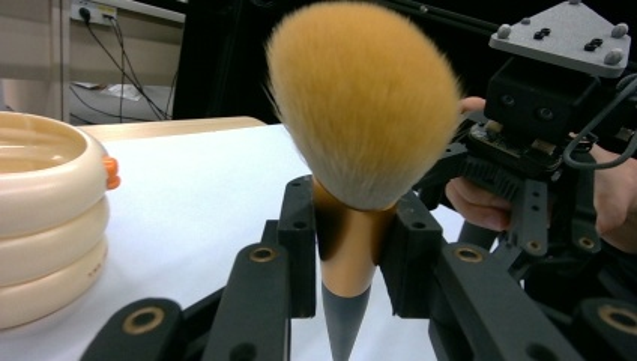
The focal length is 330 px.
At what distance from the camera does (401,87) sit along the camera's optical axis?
6.2 centimetres

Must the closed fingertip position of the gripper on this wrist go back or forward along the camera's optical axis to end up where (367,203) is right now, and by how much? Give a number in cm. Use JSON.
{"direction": "back", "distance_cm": 3.5}

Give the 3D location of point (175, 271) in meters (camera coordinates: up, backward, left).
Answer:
(-0.074, -0.265, 0.117)

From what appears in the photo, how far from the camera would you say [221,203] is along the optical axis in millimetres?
374

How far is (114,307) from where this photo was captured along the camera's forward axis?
0.723ft

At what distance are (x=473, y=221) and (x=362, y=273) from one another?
16.9cm

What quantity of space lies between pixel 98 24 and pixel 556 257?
5.904ft

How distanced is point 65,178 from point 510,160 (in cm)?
24.4

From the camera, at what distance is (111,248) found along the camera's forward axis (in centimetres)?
26.4

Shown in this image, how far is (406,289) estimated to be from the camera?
3.24 inches

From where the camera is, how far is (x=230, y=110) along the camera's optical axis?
1476mm

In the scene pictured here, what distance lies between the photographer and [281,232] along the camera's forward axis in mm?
78

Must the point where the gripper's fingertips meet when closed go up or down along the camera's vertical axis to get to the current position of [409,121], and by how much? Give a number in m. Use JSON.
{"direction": "up", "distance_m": 0.019}

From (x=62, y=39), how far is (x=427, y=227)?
1764 millimetres

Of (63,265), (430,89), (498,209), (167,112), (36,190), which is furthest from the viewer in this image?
(167,112)

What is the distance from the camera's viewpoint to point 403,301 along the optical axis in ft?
0.28

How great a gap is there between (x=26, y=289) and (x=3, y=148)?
9.6 cm

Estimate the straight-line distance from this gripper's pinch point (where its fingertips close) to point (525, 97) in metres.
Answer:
0.13

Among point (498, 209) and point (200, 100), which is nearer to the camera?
point (498, 209)

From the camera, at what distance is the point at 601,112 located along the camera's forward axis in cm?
16.9

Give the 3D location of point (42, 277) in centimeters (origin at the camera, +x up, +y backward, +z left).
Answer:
(-5.5, -18.6, 15.8)

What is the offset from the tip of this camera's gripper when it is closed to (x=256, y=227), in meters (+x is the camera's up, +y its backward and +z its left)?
(-0.043, -0.240, 0.077)

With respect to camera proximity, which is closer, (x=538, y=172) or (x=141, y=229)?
(x=538, y=172)

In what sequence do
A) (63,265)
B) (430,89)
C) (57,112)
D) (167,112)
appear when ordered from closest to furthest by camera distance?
(430,89), (63,265), (57,112), (167,112)

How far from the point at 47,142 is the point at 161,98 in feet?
5.91

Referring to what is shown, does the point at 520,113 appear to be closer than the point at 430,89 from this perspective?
No

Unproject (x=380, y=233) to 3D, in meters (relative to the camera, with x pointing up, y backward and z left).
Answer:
(-0.014, -0.089, -0.017)
